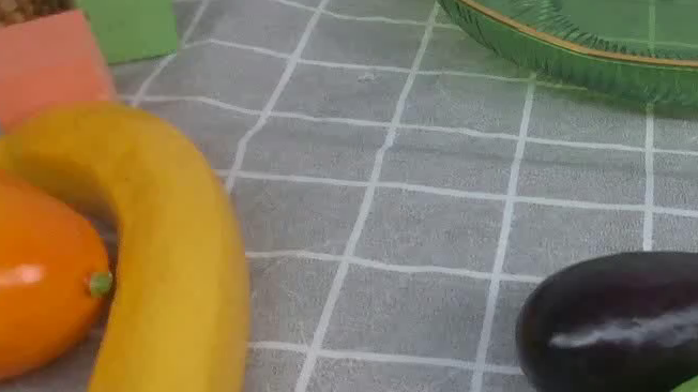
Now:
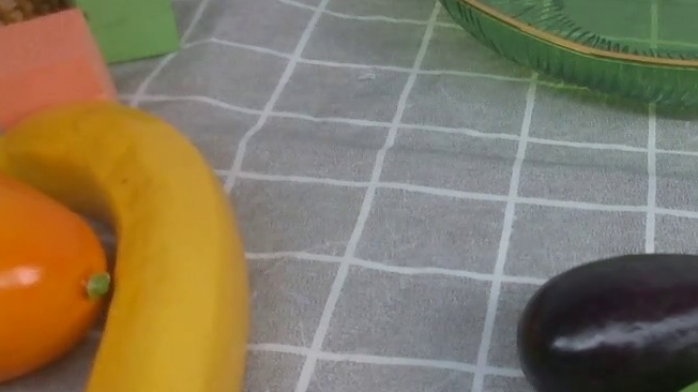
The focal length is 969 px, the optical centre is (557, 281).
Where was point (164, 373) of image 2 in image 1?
[166, 370]
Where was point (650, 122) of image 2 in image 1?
[648, 122]
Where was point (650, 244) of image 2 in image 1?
[647, 243]
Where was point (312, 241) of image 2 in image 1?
[312, 240]
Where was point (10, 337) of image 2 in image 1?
[12, 335]
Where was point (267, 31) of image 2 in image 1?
[266, 32]
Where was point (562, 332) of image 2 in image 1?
[560, 329]
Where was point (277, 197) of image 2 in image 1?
[277, 197]
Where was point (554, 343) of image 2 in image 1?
[552, 340]
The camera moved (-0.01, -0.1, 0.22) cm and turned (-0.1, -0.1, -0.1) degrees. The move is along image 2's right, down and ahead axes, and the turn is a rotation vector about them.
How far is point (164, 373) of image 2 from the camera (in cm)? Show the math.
In image 1: (166, 370)
Lens distortion: small
Corrected for the turn = (166, 370) rotated by (0.1, 0.1, 0.1) degrees = (168, 368)
Parallax in y = 368 - 373 = -5 px, too small to triangulate
Depth ≈ 22.4 cm
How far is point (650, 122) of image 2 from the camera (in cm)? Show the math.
In image 1: (648, 122)
Lens distortion: small
Corrected for the turn = (648, 122) rotated by (0.1, 0.1, 0.1) degrees = (650, 120)
Parallax in y = 120 - 122 = -2 px, too small to triangulate
Depth ≈ 37.8 cm
